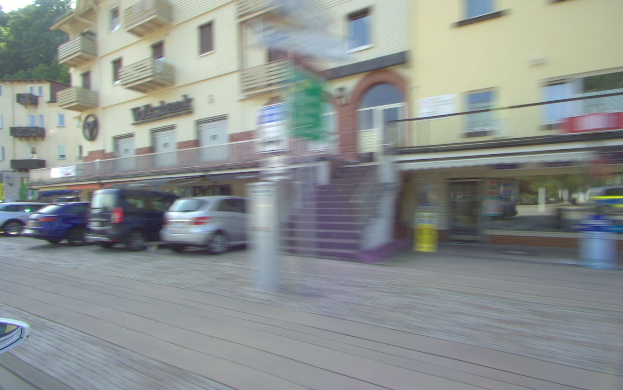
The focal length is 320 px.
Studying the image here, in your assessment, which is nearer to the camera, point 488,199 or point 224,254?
point 224,254

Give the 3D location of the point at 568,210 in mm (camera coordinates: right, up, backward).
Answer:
(8094, -281, -10041)

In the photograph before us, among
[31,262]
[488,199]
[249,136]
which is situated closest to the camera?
[31,262]

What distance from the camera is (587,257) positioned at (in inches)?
302

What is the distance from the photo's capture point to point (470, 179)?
11.6 metres

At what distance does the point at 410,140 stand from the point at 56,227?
1219cm

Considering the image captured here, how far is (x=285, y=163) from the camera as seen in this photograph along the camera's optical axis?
5.23 metres

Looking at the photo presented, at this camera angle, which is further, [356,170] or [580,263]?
[356,170]

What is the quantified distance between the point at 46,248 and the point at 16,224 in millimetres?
6586

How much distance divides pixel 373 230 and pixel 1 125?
50307mm

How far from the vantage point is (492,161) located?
8.44 meters

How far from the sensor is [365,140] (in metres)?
13.0

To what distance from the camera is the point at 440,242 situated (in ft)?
37.4

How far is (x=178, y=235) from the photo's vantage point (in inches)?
326

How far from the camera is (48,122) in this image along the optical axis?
1511 inches

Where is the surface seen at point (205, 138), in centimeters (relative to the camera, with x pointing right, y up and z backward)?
(-588, 332, -1761)

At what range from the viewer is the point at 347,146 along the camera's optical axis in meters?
13.1

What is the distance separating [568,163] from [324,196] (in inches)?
278

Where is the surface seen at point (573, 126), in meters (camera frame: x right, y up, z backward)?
(6.19, 1.70, -7.53)

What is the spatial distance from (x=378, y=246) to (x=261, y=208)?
4.30 metres

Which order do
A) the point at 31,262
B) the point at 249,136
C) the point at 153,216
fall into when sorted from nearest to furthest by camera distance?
1. the point at 31,262
2. the point at 153,216
3. the point at 249,136

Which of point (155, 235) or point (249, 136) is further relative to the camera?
point (249, 136)

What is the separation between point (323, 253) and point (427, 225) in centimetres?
386
